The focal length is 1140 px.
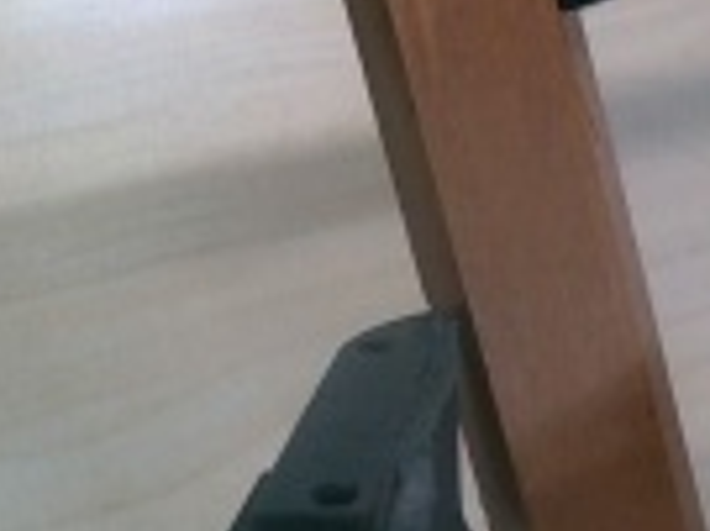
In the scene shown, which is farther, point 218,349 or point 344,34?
point 344,34

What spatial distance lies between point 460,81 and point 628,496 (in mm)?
36

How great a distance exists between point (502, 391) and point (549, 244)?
1.2 cm

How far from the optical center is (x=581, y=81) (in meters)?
0.09

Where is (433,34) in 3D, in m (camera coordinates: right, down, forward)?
(0.006, -0.018, 0.088)

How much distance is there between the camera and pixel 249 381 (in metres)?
0.19

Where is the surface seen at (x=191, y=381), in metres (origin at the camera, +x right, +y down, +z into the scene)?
(-0.025, 0.019, 0.188)

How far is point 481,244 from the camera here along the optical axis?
8.8 centimetres

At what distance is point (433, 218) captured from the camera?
0.09 meters

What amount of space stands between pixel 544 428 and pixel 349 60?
159 mm

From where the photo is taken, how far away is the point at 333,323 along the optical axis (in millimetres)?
200

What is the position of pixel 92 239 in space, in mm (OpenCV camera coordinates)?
(-42, -4, 199)

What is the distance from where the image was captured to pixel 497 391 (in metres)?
0.09

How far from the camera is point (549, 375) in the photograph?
9.0cm

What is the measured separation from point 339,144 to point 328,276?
0.03 m

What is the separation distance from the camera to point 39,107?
0.697 ft

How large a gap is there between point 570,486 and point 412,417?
0.062 feet

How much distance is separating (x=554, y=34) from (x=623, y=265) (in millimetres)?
20

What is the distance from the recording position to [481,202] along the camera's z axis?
0.290 ft
